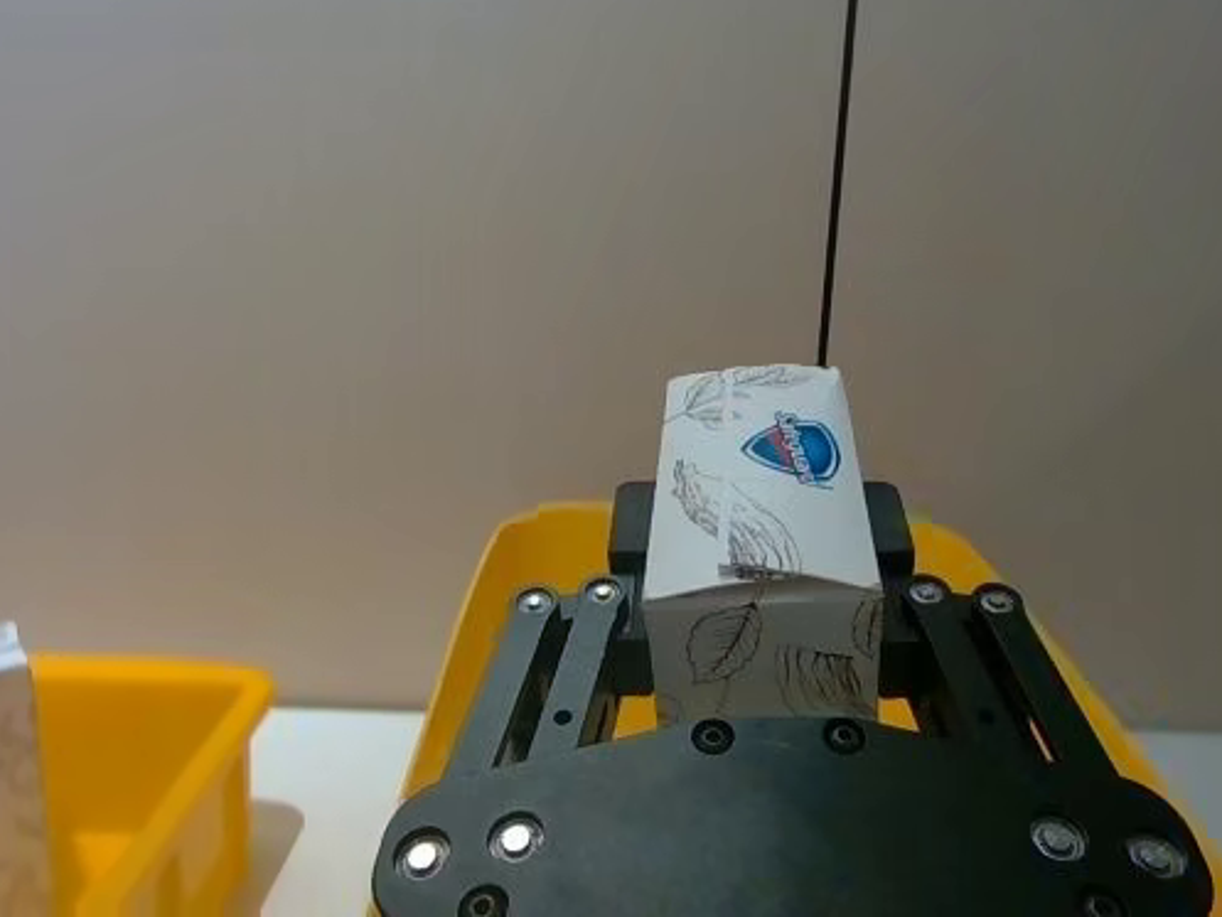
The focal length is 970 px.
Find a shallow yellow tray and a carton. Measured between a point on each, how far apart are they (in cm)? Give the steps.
Shallow yellow tray: pixel (556, 547), depth ≈ 42.3 cm
Carton: pixel (763, 583), depth ≈ 14.5 cm
Offset across the image ≈ 9.3 cm
Depth offset = 42.3 - 14.5 = 27.8 cm
Distance = √(offset across the image² + depth offset²) = √(9.3² + 27.8²) = 29.3 cm
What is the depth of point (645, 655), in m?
0.15
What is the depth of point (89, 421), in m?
0.43
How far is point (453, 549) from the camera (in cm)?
45.2
